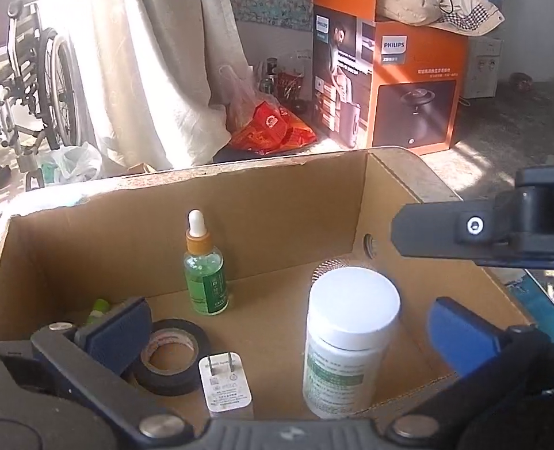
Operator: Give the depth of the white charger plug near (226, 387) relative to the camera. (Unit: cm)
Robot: 27.2 centimeters
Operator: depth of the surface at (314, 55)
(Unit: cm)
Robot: 169.6 centimeters
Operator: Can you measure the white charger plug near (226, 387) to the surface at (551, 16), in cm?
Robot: 312.0 centimeters
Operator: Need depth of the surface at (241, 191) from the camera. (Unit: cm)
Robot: 36.6 centimeters
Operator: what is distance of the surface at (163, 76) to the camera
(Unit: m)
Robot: 1.216 meters
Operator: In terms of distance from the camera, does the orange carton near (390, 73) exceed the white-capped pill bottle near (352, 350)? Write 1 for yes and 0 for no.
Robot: 1
